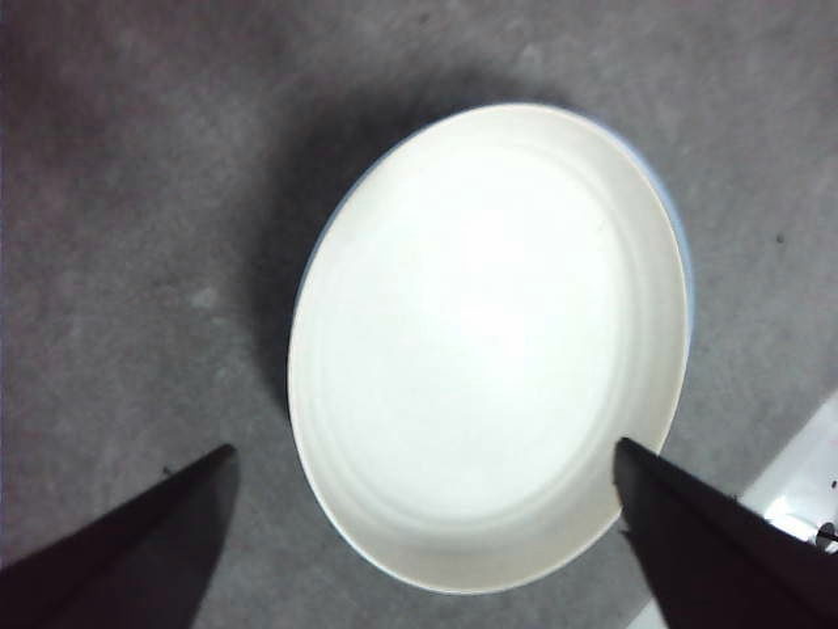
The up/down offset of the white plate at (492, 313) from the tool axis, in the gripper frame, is 1 inch down.
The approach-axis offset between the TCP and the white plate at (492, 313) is 6 inches.
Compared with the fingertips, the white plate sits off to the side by 1 inch right.
